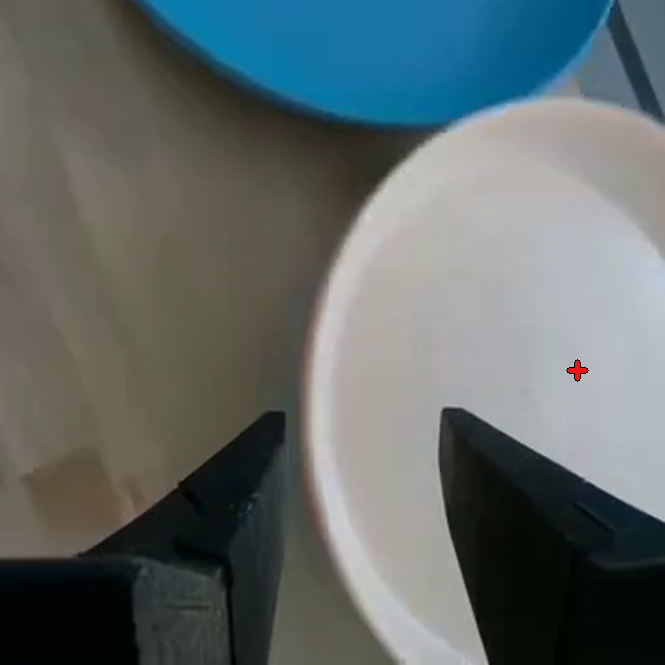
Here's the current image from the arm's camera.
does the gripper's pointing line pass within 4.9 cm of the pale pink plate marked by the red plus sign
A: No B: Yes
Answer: A
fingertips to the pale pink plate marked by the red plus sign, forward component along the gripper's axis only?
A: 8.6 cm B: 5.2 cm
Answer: A
